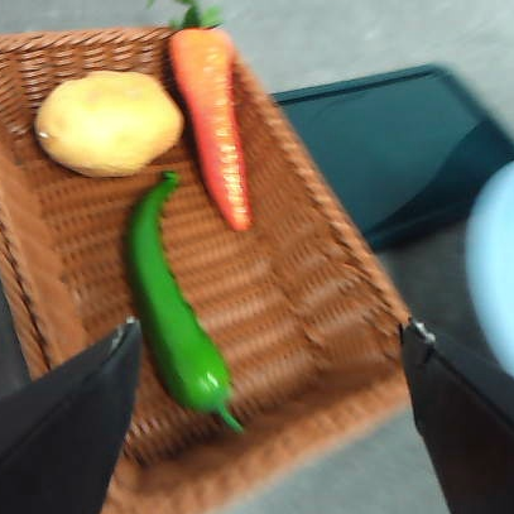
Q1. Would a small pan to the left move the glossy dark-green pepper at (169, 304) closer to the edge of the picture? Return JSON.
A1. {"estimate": "no"}

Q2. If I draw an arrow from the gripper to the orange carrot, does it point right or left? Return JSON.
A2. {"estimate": "left"}

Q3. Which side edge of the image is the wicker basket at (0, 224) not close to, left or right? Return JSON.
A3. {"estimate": "right"}

